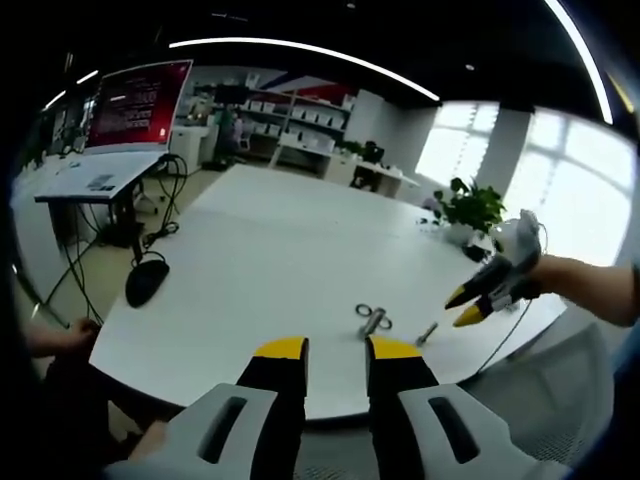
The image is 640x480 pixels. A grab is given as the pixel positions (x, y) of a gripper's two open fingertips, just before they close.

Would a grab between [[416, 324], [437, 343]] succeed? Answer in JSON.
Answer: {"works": true}

